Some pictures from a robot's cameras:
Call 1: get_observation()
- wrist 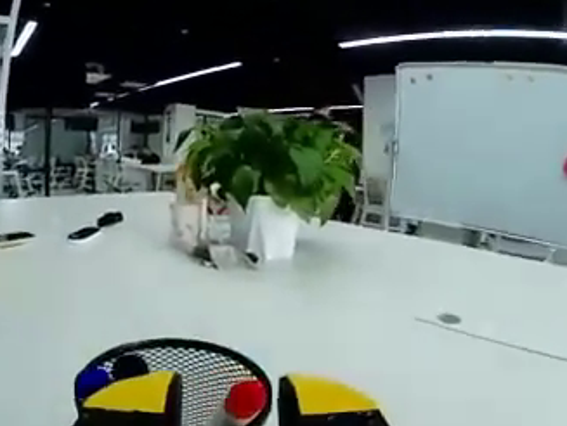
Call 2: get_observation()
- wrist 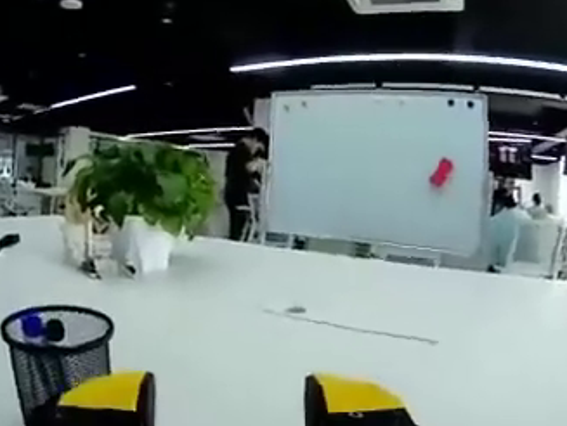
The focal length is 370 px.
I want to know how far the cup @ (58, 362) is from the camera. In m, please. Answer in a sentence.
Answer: The camera is 0.190 metres from the cup @ (58, 362).
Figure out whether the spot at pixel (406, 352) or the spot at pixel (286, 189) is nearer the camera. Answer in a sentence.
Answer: It looks like the spot at pixel (406, 352) is nearer.
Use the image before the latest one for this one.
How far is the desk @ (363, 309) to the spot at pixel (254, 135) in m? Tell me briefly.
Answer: Close to 0.363 metres.
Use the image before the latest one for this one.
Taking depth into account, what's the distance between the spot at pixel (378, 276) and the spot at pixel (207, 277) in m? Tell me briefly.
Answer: 0.326 metres or so.
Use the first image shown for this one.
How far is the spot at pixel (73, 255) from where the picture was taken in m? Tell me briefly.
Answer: Somewhere near 0.637 metres.
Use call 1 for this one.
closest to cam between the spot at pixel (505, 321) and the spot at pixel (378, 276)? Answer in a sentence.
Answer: The spot at pixel (505, 321) is the nearer one.
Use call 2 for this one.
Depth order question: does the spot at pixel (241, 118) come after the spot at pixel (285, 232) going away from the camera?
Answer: Yes.
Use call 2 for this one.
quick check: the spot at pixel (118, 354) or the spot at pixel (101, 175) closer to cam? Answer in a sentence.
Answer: The spot at pixel (118, 354) is closest.
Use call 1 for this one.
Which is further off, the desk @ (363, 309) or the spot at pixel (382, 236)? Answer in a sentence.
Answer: The spot at pixel (382, 236) is further.
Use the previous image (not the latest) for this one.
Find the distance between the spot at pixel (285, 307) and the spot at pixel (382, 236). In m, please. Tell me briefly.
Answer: Roughly 0.683 metres.
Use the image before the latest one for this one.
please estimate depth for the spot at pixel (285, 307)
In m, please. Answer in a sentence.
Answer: I'd estimate 0.506 metres.
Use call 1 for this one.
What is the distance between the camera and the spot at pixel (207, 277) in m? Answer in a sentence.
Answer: The camera is 0.605 metres from the spot at pixel (207, 277).
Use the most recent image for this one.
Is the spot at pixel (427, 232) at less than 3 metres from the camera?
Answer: Yes.
